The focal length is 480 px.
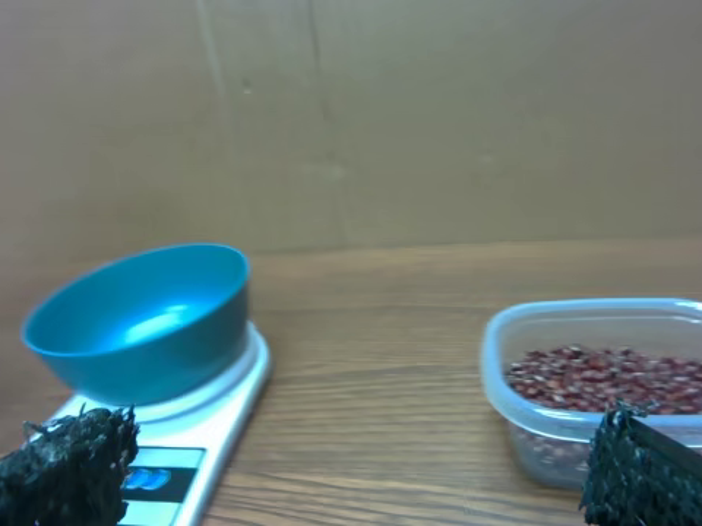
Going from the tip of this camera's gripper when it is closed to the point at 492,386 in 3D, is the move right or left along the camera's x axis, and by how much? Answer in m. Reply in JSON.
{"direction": "right", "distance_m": 0.077}

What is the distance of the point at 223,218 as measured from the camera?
26.68 inches

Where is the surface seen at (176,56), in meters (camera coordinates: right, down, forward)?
(-0.217, -0.258, 0.593)

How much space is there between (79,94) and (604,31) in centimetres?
65.0

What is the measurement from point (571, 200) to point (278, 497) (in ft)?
1.533

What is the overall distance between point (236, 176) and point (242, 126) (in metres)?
0.068

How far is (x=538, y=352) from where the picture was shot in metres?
0.331

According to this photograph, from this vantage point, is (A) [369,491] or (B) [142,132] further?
(B) [142,132]

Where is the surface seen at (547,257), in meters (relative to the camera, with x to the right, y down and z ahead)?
(0.231, -0.006, 0.548)

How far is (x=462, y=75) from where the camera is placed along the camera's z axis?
1.755ft

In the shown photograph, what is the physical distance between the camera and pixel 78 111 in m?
0.653

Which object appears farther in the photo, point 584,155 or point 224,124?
point 224,124

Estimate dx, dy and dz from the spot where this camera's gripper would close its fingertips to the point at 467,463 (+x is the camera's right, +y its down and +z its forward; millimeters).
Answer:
(73, 97, 212)

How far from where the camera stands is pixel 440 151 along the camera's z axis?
57.6 cm

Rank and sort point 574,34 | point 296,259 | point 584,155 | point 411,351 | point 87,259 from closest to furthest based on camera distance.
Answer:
point 411,351 < point 574,34 < point 584,155 < point 296,259 < point 87,259

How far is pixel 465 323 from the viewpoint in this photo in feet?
1.478

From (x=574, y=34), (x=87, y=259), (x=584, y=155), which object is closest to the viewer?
(x=574, y=34)

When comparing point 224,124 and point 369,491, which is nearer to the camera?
point 369,491

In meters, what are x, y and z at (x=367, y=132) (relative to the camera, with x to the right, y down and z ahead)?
(0.021, -0.162, 0.585)

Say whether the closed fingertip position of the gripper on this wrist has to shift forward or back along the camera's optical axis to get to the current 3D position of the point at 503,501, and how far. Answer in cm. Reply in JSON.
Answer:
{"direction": "forward", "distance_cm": 18.3}

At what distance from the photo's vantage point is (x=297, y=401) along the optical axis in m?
0.389

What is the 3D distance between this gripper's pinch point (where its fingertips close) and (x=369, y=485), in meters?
0.236

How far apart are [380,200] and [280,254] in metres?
0.164

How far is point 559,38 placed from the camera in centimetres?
49.9

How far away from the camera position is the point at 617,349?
0.322 m

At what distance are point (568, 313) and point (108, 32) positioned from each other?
2.036ft

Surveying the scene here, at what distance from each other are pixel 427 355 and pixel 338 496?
5.98 inches
